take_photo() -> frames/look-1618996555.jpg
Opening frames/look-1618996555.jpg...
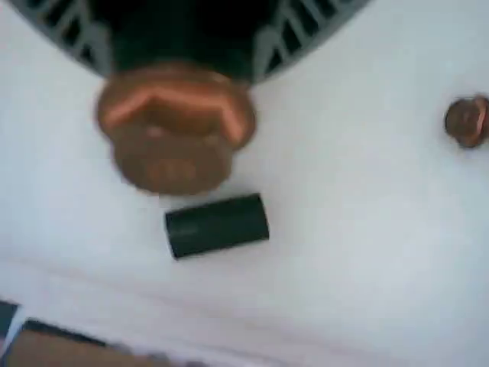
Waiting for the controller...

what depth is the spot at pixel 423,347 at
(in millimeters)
Somewhere near 223 millimetres.

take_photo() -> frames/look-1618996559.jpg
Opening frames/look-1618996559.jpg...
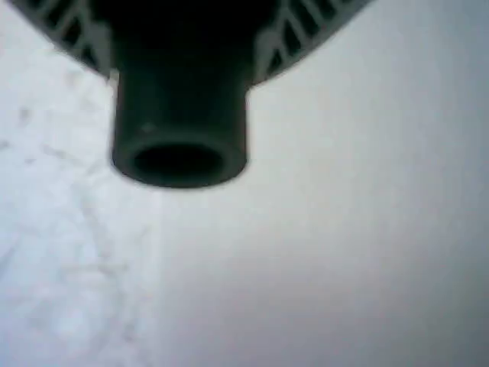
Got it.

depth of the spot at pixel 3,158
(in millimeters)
About 193 millimetres.

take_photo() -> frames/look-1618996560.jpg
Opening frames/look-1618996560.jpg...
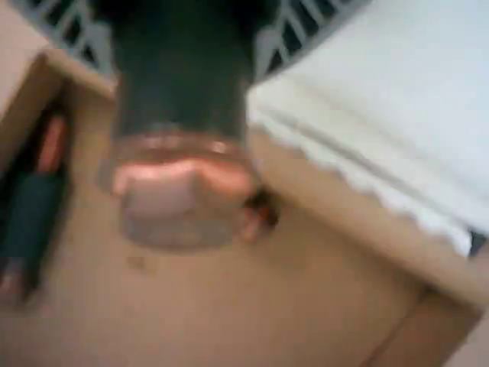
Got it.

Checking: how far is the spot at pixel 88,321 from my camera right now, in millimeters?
230 millimetres.

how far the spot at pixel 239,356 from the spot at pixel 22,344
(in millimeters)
About 141 millimetres, straight-line.

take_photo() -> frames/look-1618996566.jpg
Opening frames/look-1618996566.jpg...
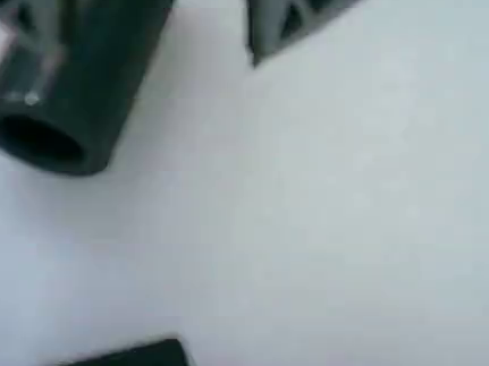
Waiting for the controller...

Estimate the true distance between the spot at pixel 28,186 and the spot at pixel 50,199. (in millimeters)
About 8 millimetres.

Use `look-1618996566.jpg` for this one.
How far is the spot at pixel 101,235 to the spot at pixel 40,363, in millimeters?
Just about 64 millimetres.

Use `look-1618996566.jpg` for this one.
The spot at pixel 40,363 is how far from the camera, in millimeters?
Somewhere near 205 millimetres.

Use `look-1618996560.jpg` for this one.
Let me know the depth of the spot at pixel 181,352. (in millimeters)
That's 231 millimetres.

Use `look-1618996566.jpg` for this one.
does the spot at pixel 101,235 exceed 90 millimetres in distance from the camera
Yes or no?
yes

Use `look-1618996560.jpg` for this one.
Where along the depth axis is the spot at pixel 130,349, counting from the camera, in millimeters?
228 millimetres, roughly.

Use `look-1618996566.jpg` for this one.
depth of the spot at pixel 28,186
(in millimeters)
Approximately 180 millimetres.

